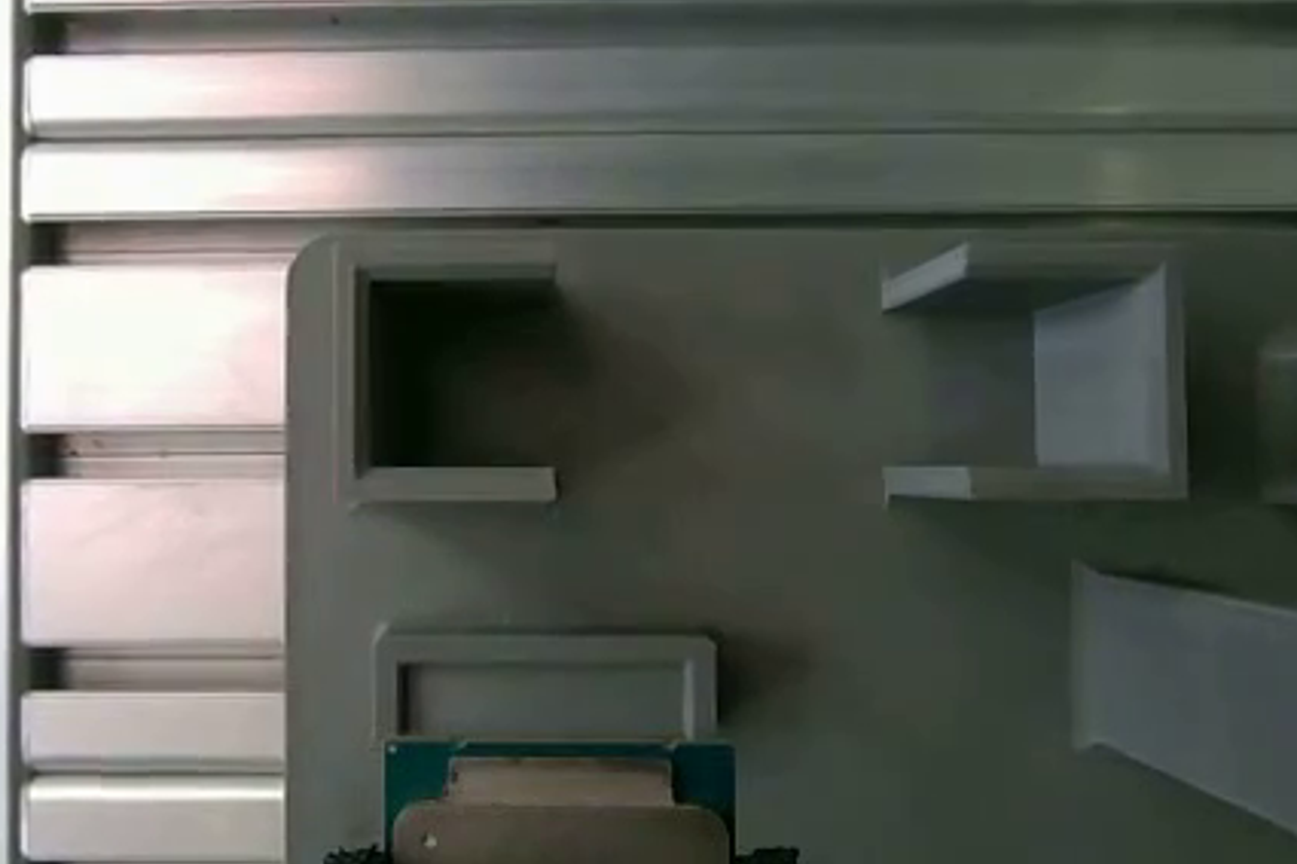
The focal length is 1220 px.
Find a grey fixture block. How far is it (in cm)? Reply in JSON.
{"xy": [1057, 377], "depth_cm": 21.0}
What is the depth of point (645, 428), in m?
0.218
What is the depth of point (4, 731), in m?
0.226
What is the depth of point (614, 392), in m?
0.219
